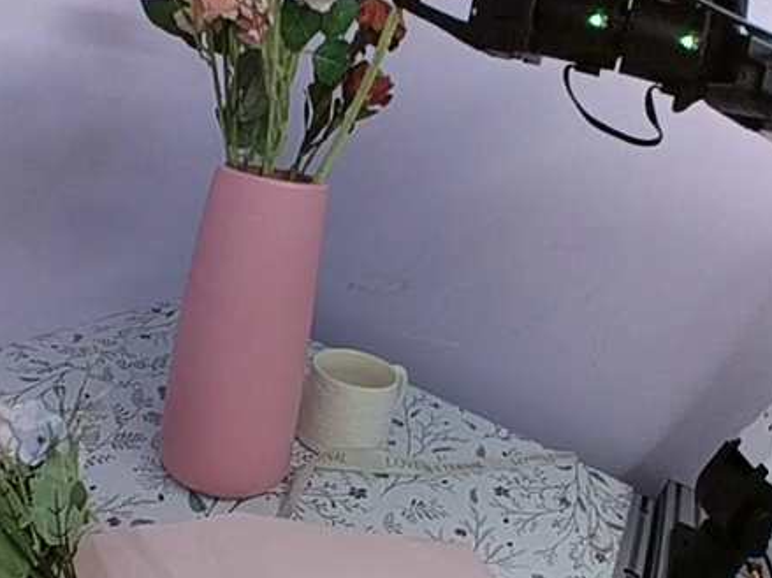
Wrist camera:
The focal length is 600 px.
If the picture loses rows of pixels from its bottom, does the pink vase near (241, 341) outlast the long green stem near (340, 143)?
no
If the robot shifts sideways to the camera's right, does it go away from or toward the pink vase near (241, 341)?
away from
